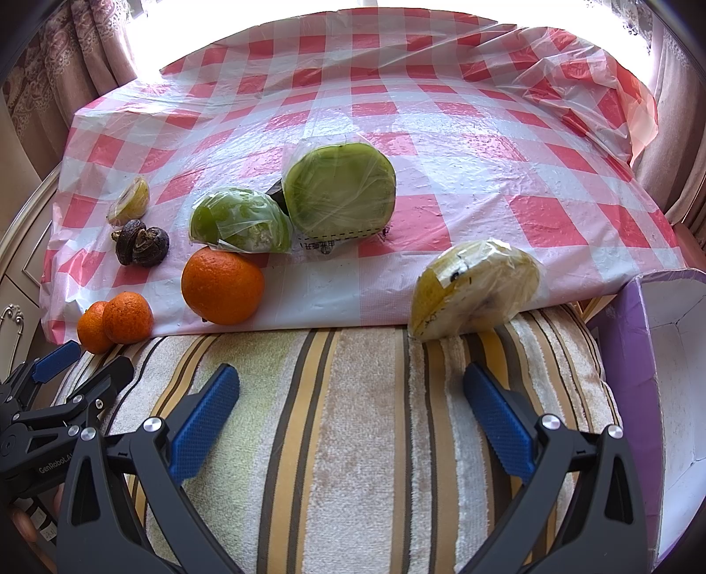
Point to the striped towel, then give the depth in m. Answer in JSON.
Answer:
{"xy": [353, 441], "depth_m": 0.085}

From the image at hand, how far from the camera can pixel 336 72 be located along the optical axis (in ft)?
1.346

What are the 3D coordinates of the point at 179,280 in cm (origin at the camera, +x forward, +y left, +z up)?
(17.0, 12.5, 0.7)

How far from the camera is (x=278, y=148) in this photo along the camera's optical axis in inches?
10.02

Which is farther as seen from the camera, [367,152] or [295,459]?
[367,152]

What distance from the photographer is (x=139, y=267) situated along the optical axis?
0.609 feet

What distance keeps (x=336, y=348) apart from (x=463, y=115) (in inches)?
12.56

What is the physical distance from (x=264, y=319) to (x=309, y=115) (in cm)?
29.3

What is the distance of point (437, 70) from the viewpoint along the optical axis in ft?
1.302

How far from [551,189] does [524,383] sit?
0.181 meters

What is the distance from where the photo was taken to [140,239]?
172 millimetres

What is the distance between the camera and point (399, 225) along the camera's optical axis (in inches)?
6.69

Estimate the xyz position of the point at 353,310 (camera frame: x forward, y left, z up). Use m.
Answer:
(0.139, -0.001, -0.010)

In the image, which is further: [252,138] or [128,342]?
[252,138]

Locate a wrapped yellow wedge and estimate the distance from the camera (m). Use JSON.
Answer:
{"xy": [474, 286], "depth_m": 0.090}

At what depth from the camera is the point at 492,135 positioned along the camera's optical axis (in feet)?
0.773

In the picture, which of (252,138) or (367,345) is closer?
(367,345)

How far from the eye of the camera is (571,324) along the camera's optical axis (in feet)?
0.441

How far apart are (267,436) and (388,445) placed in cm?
4.4
